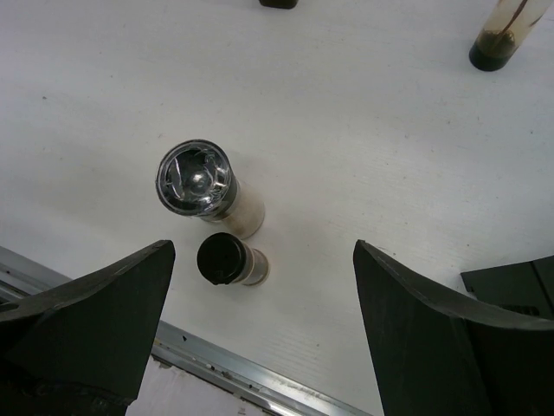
<question>Hey, which is nearer the camera, the shaker near column 202, row 186 or point column 72, row 18?</question>
<answer>shaker near column 202, row 186</answer>
<question>Hey, which is nearer the camera, point column 331, row 203 or point column 60, row 69?</question>
<answer>point column 331, row 203</answer>
<question>Hey, which is nearer the camera, point column 173, row 137 or point column 44, row 370?</question>
<answer>point column 44, row 370</answer>
<question>What's the distance from my viewpoint to point column 383, row 127 in millimetres? A rough figure will do. Digits only.</question>
<answer>382</answer>
<question>How far into the scene is point column 25, row 232, counting from the camera in millimetres? A rough figure will do. Digits only.</question>
<answer>434</answer>
<question>Tell me the distance between the shaker near column 202, row 186 and point column 44, row 370. Use millimetres. A rough figure will do. Digits only.</question>
<answer>197</answer>
